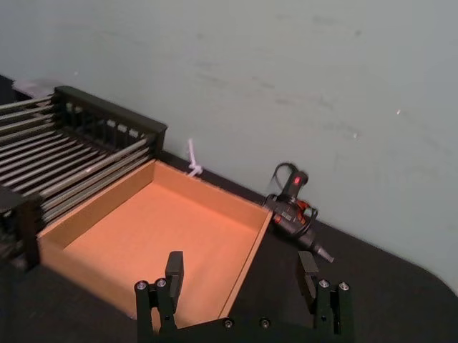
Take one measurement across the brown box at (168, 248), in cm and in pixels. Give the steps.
Actual span: about 19.9 cm
Endpoints: (76, 208), (242, 281)
Span in pixels = sqrt((242 - 76)^2 + (281 - 208)^2) = 181 px
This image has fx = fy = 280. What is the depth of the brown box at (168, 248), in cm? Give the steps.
Depth = focal length * actual span / span in pixels = 280 * 19.9 / 181 = 30.8 cm
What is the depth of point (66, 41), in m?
0.56
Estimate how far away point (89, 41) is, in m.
0.54
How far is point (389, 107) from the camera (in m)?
0.38
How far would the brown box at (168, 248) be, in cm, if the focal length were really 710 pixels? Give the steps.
Depth = focal length * actual span / span in pixels = 710 * 19.9 / 181 = 78.1 cm
